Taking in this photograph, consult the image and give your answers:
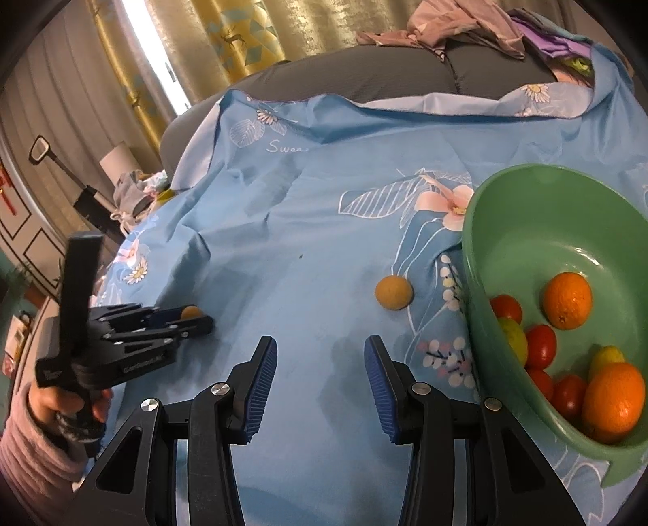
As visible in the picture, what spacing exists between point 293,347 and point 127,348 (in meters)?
0.130

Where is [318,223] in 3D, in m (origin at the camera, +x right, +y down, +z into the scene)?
(-0.004, -0.057, 0.255)

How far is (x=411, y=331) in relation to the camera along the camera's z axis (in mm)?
163

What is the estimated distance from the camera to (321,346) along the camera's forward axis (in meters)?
0.183

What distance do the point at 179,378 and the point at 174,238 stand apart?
0.253 metres

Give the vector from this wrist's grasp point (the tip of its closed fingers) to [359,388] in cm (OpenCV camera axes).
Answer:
(2.3, 3.7, 2.3)

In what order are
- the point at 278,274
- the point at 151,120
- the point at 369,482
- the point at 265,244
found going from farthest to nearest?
1. the point at 151,120
2. the point at 265,244
3. the point at 278,274
4. the point at 369,482

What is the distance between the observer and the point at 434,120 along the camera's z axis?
1.227ft

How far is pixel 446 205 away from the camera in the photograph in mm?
202

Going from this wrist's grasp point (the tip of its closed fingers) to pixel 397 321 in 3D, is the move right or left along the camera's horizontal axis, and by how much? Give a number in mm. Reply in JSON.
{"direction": "right", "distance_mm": 54}

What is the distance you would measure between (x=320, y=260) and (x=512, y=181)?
18.4 cm

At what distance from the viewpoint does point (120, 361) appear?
118 mm

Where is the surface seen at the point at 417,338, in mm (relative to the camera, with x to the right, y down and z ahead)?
(61, 39, 149)

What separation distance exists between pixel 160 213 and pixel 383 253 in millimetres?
527

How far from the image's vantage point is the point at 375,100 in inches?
15.12

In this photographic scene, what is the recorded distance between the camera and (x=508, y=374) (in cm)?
7.1

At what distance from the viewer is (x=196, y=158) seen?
506 mm

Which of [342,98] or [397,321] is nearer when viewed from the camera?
[397,321]

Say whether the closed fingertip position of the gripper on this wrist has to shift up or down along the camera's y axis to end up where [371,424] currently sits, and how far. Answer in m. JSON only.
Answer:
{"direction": "down", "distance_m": 0.053}

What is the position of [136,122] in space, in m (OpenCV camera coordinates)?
(-0.896, -0.749, 0.770)

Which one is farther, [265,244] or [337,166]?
[337,166]

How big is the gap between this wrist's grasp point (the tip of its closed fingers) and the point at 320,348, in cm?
5.5

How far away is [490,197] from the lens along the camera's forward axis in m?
0.131

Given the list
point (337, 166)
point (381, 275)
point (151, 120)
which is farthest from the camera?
point (151, 120)

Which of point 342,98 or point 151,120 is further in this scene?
point 151,120

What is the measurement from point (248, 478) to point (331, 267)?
0.190 metres

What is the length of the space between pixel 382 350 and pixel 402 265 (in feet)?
0.356
